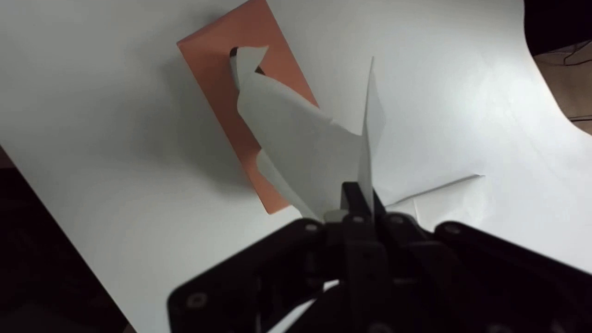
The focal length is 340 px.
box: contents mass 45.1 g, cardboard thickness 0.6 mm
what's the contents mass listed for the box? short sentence The box's contents mass is listed as 45.1 g.
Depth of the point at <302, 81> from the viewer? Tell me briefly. 39.5 cm or so.
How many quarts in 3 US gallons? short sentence There are 12 quarts in 3 US gallons.
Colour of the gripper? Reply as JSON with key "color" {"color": "black"}
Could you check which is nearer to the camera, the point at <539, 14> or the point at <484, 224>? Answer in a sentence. That would be the point at <484, 224>.
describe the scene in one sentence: A gripper holds thin white paper or tissue that is sticking out of a salmon-coloured box.
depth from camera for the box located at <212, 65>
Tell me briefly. Around 40.0 cm.
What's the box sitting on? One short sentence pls The box is on a white tabletop.
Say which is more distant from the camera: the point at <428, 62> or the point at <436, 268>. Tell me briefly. The point at <428, 62>, by depth.
